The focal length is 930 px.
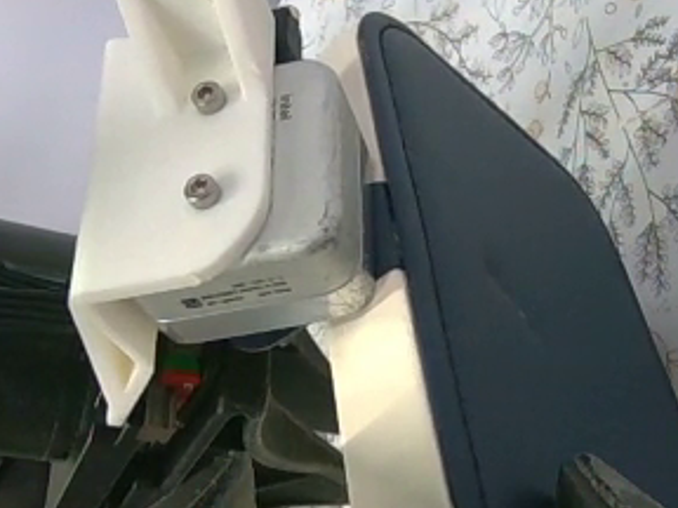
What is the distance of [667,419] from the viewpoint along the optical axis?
0.662ft

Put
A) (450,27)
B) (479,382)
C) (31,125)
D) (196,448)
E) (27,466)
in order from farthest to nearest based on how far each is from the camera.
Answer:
(27,466)
(31,125)
(450,27)
(196,448)
(479,382)

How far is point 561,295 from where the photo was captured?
193mm

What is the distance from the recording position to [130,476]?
226mm

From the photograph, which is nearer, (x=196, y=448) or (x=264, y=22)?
(x=264, y=22)

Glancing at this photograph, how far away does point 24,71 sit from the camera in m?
0.735

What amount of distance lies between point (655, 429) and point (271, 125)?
105 mm

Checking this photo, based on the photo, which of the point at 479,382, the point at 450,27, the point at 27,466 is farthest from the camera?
the point at 27,466

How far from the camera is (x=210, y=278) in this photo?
14.5 cm

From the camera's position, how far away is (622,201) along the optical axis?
0.306 meters

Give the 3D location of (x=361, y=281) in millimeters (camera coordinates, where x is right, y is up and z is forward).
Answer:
(4, -5, 156)

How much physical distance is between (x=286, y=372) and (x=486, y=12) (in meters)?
0.221

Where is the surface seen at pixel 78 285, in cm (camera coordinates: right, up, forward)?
(-4.1, -0.5, 14.8)

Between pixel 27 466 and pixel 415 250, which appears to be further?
pixel 27 466

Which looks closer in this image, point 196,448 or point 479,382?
point 479,382

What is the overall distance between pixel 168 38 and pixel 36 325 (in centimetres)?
8.2

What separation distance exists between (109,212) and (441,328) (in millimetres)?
57

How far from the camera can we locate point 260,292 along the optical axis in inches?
6.04

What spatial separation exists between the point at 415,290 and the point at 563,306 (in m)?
0.051

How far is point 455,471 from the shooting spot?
0.438ft

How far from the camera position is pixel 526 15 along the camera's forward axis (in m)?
0.388

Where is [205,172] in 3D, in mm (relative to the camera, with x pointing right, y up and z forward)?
(-21, 13, 152)
